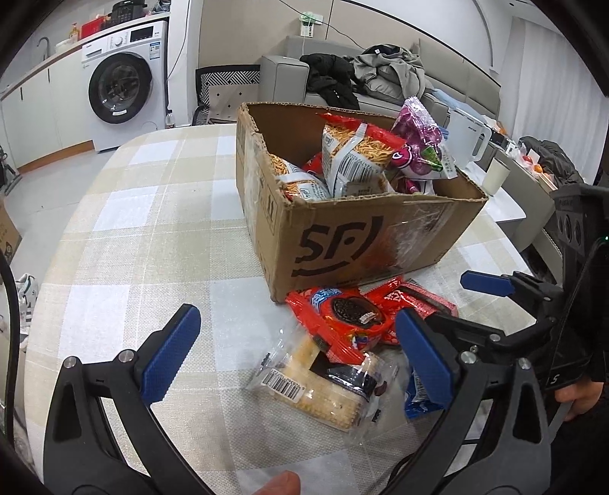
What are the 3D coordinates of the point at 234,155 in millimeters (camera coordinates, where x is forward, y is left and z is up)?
(402, 119, 160)

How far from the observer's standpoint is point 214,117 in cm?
190.7

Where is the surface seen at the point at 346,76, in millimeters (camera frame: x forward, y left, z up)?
(1398, -348, 1217)

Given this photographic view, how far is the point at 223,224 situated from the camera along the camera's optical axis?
27.9cm

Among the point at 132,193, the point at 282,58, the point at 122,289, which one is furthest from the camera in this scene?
the point at 282,58

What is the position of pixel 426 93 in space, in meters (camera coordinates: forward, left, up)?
(1.630, -1.184, 1.378)

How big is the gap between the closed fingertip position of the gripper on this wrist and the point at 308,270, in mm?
52

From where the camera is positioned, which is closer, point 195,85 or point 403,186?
point 403,186

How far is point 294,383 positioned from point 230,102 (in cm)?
241.5

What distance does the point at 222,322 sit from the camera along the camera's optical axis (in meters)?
0.20

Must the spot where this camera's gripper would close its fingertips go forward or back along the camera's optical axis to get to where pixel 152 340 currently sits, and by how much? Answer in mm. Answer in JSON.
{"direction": "back", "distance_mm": 61}

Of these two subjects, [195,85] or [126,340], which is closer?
[126,340]

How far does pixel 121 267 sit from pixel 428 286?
0.36 metres

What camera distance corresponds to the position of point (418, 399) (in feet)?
0.47

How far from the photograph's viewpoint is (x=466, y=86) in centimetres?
201.9

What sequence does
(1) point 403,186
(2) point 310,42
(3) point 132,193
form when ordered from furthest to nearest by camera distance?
(2) point 310,42
(3) point 132,193
(1) point 403,186

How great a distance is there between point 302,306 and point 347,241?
0.06 m

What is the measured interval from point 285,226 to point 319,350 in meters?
0.10

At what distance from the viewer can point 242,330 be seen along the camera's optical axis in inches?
7.65

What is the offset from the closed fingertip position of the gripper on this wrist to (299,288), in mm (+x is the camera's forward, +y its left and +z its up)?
(70, -1, -6)

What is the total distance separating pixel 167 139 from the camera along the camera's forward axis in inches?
17.01

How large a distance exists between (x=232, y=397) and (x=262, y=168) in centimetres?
17.8

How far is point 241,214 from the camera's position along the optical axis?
29.6cm

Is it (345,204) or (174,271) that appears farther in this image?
(174,271)

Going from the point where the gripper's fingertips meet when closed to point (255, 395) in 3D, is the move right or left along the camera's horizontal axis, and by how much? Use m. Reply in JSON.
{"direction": "left", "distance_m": 0.035}

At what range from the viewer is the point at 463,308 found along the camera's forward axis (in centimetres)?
22.4

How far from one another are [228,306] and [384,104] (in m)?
1.93
